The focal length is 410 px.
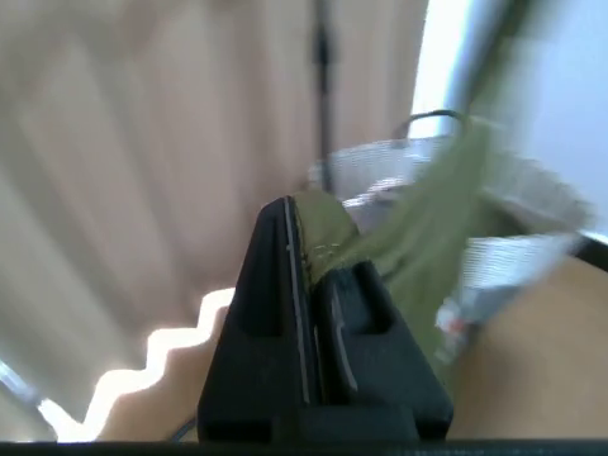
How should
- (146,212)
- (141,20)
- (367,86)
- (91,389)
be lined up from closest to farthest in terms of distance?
(141,20) < (146,212) < (91,389) < (367,86)

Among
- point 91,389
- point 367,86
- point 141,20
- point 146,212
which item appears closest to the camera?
point 141,20

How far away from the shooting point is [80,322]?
0.847m

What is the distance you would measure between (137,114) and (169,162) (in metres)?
0.130

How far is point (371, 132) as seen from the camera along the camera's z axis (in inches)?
51.55

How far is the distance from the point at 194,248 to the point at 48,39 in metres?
0.537

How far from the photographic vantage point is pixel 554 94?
1.206m

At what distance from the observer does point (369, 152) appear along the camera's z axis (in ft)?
3.293

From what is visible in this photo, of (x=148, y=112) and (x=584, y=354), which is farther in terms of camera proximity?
(x=584, y=354)

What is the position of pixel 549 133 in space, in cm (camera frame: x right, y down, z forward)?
(70.9, -27.5, 127.3)

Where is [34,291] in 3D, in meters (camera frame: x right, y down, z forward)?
(-0.516, 0.123, 0.752)

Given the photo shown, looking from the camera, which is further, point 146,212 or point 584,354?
point 584,354

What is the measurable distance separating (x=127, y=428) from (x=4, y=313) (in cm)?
43.8

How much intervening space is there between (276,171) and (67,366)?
2.237 feet

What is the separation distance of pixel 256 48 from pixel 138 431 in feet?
3.038

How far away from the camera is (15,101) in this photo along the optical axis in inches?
23.11

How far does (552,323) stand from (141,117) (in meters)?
1.147

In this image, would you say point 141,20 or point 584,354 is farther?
point 584,354

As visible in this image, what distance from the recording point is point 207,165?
901 mm

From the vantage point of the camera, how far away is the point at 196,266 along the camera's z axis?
102.0 centimetres

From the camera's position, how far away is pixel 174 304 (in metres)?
1.033

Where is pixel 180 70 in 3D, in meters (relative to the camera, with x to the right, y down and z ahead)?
(-0.229, -0.292, 0.748)

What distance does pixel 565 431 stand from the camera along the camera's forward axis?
3.182 ft
